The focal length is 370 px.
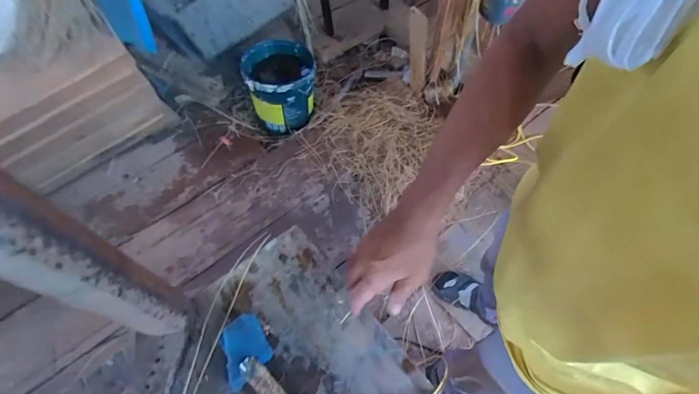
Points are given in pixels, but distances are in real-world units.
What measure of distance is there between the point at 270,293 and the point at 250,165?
3.420 feet

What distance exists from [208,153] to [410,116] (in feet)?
2.863

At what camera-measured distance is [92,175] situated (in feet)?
5.311

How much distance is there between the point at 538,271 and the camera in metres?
0.369

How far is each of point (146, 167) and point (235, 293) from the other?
128.9 cm

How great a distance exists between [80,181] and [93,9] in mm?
676

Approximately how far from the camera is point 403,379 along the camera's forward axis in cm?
54.4

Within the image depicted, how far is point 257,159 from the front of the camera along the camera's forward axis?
158.4 centimetres

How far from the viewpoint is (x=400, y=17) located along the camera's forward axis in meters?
1.886

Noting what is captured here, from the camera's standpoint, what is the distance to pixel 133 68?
5.054 ft

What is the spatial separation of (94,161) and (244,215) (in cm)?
68.5

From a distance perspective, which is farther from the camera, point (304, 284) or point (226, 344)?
point (304, 284)

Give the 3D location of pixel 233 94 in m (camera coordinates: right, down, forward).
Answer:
(-0.529, -0.467, 1.769)

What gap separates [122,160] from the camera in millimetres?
1658

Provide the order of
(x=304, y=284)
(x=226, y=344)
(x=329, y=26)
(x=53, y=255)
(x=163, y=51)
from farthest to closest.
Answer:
1. (x=329, y=26)
2. (x=163, y=51)
3. (x=304, y=284)
4. (x=226, y=344)
5. (x=53, y=255)

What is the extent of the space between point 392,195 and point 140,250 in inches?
37.86

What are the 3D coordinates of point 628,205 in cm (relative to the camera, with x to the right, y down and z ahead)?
(18.5, 0.6, 23.9)

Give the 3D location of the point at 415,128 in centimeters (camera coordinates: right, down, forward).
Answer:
(27.1, -28.0, 153.6)

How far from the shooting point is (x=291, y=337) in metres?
0.580

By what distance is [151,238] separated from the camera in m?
1.428

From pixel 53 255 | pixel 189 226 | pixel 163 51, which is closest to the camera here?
pixel 53 255

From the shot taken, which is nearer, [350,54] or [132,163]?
[132,163]

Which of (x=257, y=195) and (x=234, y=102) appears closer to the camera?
(x=257, y=195)
